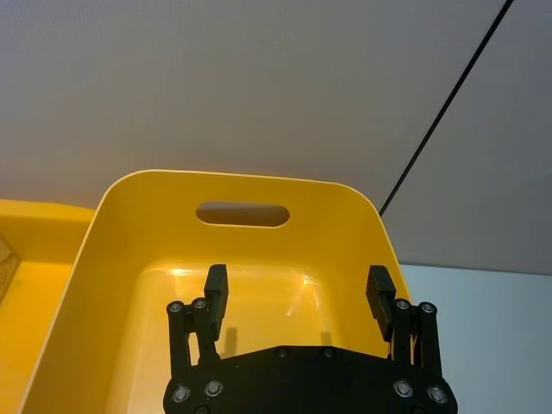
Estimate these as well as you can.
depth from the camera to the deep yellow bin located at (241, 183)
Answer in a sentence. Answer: Seen from the camera, the deep yellow bin located at (241, 183) lies at a depth of 26.9 centimetres.
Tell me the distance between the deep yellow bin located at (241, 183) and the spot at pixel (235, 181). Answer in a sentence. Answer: Between the deep yellow bin located at (241, 183) and the spot at pixel (235, 181), the distance is 0.5 centimetres.
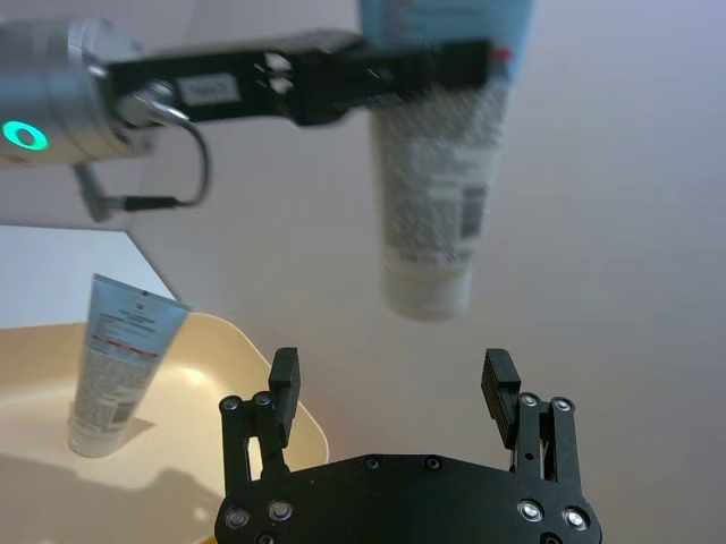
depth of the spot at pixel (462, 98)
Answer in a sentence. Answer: Seen from the camera, the spot at pixel (462, 98) lies at a depth of 17.6 centimetres.
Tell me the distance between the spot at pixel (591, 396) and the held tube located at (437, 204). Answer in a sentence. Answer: Between the spot at pixel (591, 396) and the held tube located at (437, 204), the distance is 22.5 centimetres.
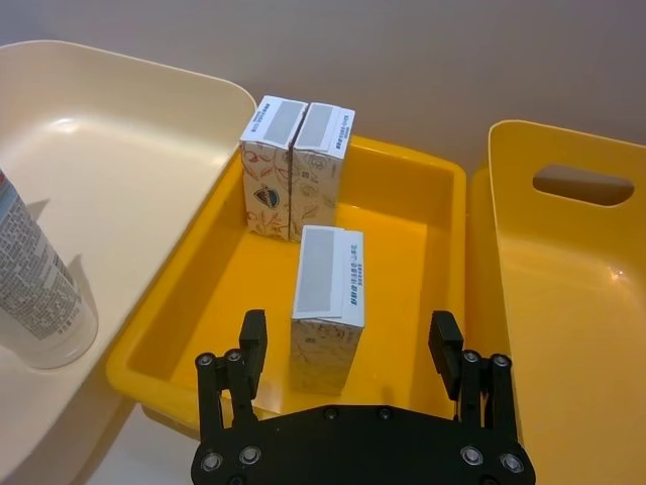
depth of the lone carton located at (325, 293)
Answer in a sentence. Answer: Seen from the camera, the lone carton located at (325, 293) lies at a depth of 19.6 centimetres.
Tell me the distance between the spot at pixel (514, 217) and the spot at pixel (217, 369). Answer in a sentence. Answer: Between the spot at pixel (514, 217) and the spot at pixel (217, 369), the distance is 31.2 centimetres.
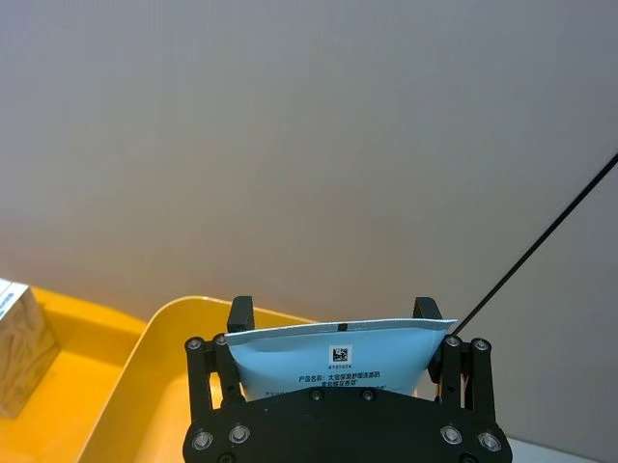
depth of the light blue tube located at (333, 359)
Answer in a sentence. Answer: Seen from the camera, the light blue tube located at (333, 359) lies at a depth of 12.7 centimetres.
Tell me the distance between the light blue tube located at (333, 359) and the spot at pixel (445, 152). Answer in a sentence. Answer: Between the light blue tube located at (333, 359) and the spot at pixel (445, 152), the distance is 13.2 centimetres.
